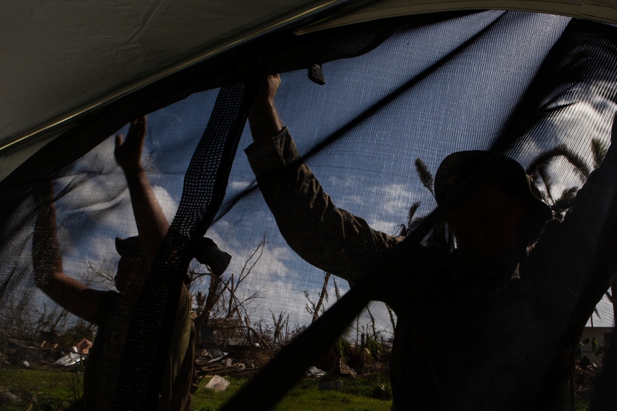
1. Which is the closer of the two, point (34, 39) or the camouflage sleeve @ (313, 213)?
the camouflage sleeve @ (313, 213)
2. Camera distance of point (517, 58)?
about 6.7 ft
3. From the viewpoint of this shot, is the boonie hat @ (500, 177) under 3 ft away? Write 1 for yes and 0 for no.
0
